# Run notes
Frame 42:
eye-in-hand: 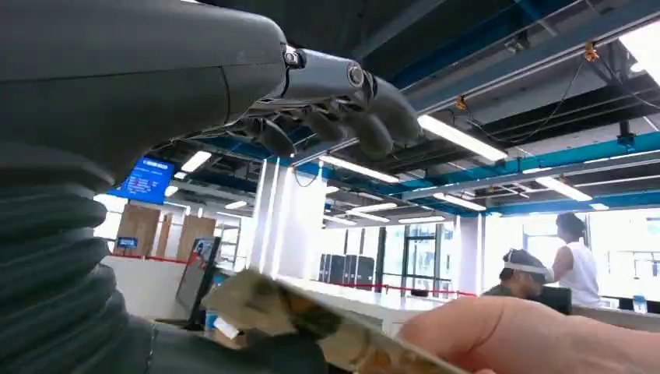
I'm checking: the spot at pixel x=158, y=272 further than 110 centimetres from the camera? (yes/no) Yes.
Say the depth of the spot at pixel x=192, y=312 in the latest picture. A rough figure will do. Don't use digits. One hundred seventeen centimetres.
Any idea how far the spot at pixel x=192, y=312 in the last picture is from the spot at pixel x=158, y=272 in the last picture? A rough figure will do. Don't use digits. Thirty-five centimetres.
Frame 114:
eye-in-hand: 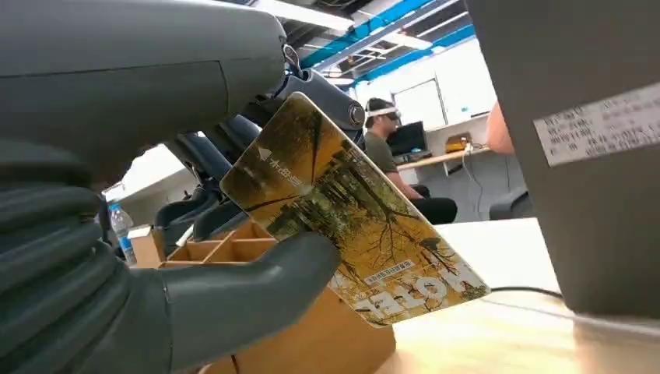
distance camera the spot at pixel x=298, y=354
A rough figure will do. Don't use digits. Nineteen centimetres.
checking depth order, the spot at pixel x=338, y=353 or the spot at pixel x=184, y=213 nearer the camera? The spot at pixel x=338, y=353.
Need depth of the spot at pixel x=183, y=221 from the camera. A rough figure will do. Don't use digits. Seventy-seven centimetres.
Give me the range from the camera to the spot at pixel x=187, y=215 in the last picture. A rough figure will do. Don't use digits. Seventy-eight centimetres.
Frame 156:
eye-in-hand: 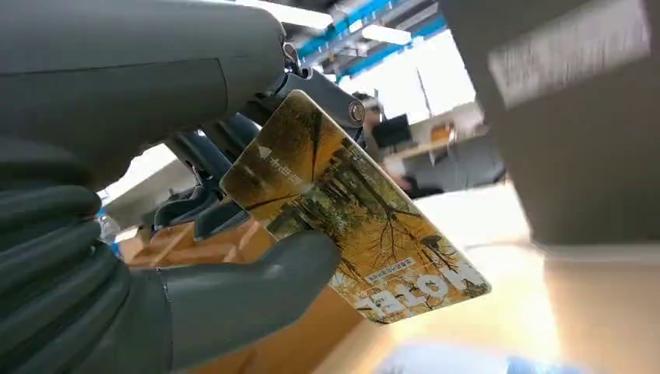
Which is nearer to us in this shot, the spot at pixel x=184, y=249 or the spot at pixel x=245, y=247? The spot at pixel x=245, y=247.
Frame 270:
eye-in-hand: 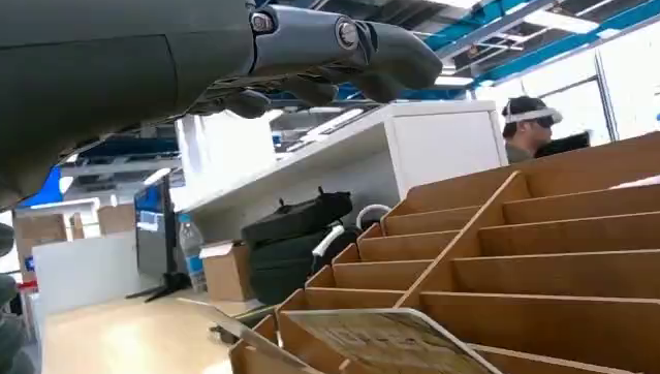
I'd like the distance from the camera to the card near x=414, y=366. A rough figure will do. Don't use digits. Ten centimetres.
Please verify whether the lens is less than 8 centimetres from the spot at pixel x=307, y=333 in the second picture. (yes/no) No.
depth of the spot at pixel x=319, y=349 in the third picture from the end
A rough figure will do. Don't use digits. Twenty centimetres.
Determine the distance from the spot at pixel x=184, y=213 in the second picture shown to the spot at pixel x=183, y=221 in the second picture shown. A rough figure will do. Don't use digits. Three centimetres.
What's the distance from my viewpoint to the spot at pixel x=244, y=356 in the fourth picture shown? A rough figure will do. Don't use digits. Twenty-four centimetres.
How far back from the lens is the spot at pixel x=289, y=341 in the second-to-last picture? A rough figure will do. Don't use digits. Twenty-one centimetres.
